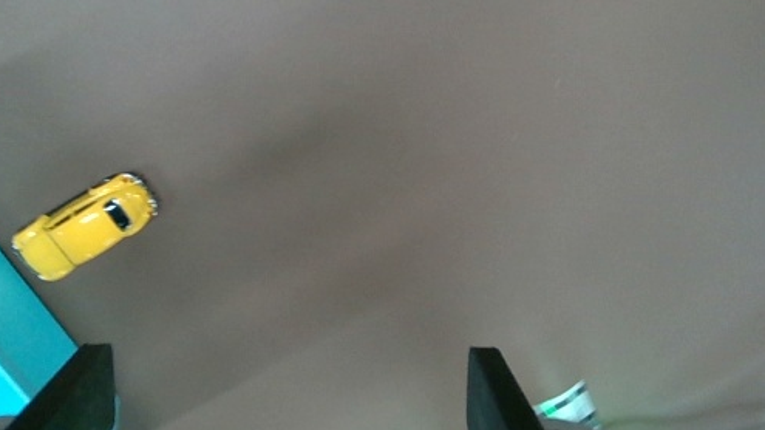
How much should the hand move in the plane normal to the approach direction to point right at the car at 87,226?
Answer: left 172 millimetres; down 34 millimetres
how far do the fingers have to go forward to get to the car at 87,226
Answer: 278 millimetres
